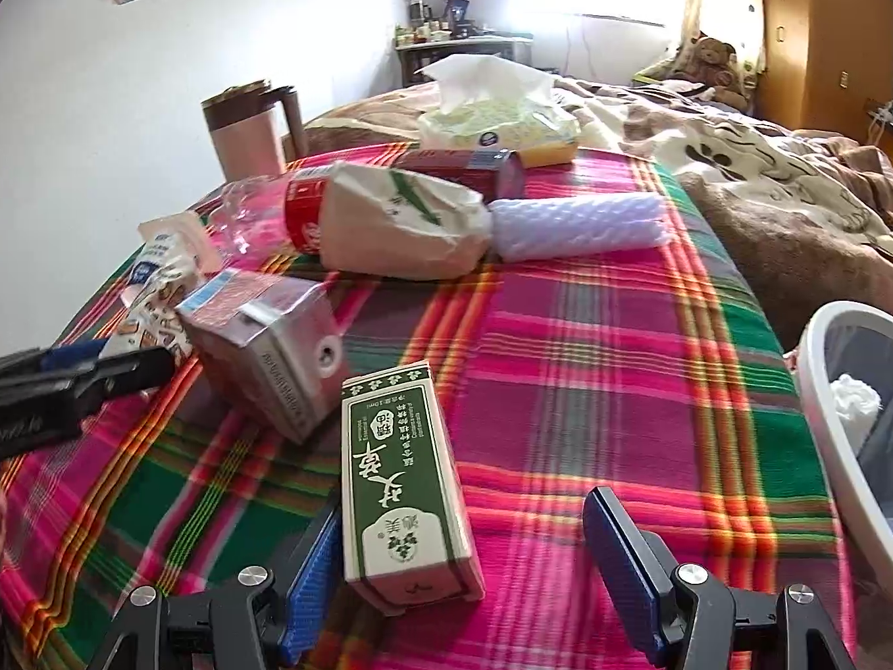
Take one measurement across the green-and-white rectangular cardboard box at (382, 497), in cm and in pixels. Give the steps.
Actual size ≈ 3.1 cm
Endpoints: (341, 508), (458, 478)
Size in the image = √((458 - 341)² + (508 - 478)²) = 121 px
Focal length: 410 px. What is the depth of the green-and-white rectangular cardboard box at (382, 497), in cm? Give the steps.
Distance = focal length × actual size / size in the image = 410 × 3.1 / 121 = 10.5 cm
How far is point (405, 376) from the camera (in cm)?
12.7
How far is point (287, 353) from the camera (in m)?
0.12
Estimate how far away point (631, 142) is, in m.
0.59
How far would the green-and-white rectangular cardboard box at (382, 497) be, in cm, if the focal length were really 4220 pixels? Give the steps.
Distance = focal length × actual size / size in the image = 4220 × 3.1 / 121 = 108.1 cm
